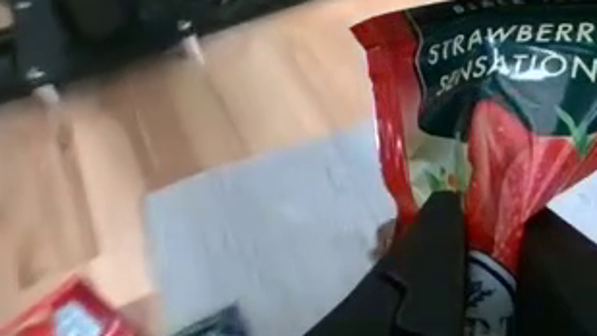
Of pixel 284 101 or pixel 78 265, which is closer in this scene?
pixel 78 265

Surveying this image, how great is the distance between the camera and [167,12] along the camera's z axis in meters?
0.508

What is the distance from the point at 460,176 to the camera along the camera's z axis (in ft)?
0.317

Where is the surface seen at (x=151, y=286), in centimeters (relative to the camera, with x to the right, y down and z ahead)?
(-7.6, 6.3, 36.5)

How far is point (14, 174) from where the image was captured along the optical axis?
17.70 inches

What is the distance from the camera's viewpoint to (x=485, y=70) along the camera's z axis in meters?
0.097

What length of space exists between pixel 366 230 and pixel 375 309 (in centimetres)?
29.8

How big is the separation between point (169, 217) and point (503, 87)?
0.324m

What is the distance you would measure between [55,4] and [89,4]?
0.024m

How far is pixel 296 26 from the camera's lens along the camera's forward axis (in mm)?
516

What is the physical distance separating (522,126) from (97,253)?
0.335 meters

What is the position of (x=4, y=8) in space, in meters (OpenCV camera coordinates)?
(-0.255, -0.144, 0.604)

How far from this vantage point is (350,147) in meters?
0.409

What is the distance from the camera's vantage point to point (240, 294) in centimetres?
35.0

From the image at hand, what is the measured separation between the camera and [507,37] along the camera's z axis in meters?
0.096

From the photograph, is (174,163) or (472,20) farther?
(174,163)

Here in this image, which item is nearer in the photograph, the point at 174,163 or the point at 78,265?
the point at 78,265

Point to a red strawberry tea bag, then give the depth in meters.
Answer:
(518, 118), 0.093 meters
